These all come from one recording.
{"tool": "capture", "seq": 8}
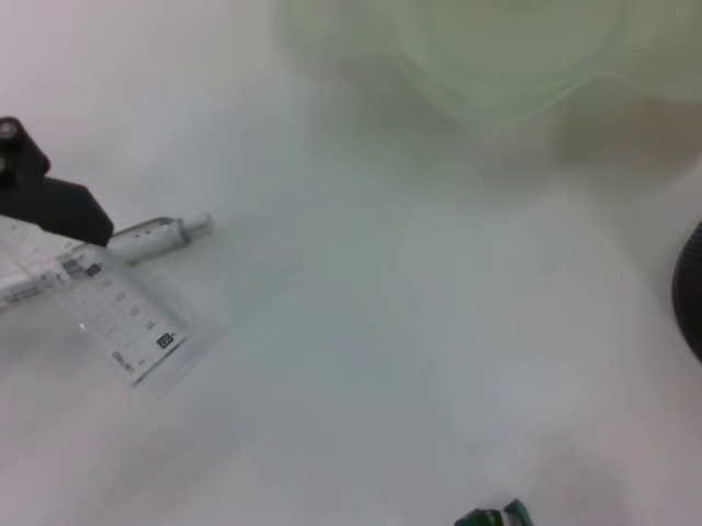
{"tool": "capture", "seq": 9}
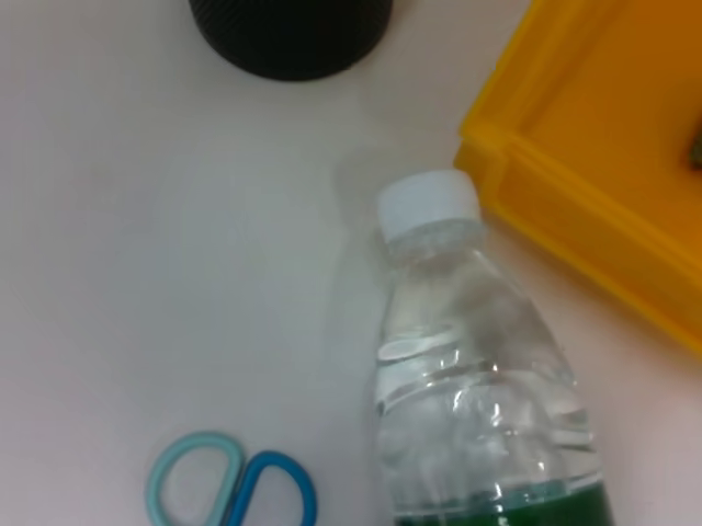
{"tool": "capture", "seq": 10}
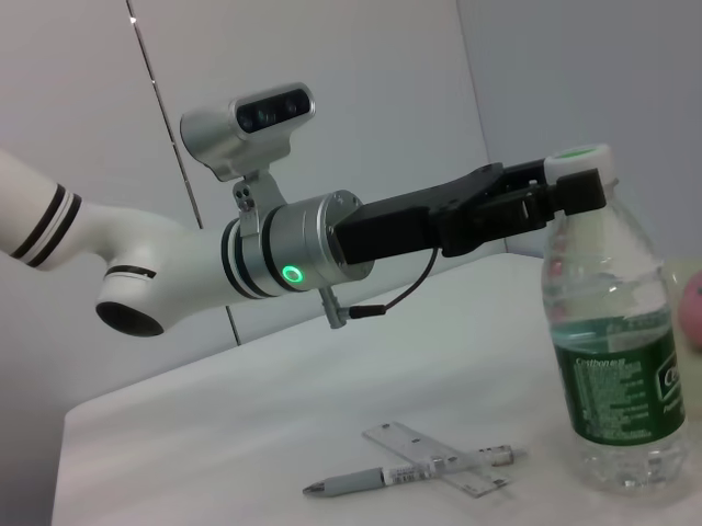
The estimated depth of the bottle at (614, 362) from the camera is 337 millimeters.
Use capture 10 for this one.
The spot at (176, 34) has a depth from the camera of 768 millimeters.
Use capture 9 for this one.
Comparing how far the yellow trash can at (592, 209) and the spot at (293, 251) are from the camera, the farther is the spot at (293, 251).
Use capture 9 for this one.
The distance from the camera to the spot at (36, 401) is 216 millimeters.
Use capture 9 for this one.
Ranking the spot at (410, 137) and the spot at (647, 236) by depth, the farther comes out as the spot at (410, 137).
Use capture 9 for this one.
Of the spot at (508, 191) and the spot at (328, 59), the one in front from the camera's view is the spot at (508, 191).
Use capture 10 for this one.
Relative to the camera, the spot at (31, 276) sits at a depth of 751 millimeters.
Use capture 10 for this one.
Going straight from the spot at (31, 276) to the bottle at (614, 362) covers 646 millimeters.
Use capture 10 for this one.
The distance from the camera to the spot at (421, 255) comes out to 913 millimeters.
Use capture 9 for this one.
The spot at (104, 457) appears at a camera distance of 213 millimeters.
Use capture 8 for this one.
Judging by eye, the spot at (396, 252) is 263 millimeters from the camera.
